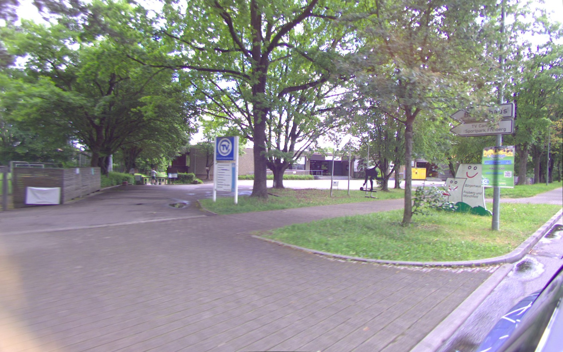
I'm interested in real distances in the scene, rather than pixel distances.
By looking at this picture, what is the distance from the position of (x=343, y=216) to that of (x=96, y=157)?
23.8 metres

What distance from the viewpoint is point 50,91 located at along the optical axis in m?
16.0

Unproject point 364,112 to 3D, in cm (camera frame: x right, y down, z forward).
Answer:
(221, -148, 747)

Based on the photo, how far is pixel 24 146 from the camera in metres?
68.3

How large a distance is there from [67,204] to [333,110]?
12.4 metres

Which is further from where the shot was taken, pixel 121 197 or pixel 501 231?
pixel 121 197

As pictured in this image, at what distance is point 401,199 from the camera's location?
17342mm

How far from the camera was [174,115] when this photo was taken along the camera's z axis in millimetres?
25598

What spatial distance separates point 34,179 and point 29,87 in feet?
19.2

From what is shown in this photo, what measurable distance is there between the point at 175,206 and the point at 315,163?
38962mm

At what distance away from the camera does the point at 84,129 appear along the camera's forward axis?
68.7ft

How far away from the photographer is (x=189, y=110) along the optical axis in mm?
28392

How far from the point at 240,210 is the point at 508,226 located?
8115 millimetres

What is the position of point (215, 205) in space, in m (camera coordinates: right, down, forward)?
(-2.50, 1.25, 11.70)

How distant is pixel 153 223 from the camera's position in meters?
8.23

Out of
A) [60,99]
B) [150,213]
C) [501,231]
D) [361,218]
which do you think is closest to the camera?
[501,231]

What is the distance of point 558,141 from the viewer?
34.4 m

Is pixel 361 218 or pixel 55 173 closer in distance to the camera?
pixel 361 218

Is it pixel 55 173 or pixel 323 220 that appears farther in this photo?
pixel 55 173

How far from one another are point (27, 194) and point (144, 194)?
5.70 m

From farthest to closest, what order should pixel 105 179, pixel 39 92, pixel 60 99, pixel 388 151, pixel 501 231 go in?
pixel 388 151, pixel 105 179, pixel 60 99, pixel 39 92, pixel 501 231

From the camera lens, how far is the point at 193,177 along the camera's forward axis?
39686 mm

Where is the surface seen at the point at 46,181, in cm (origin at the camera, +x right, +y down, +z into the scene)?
(-1045, 37, 1315)
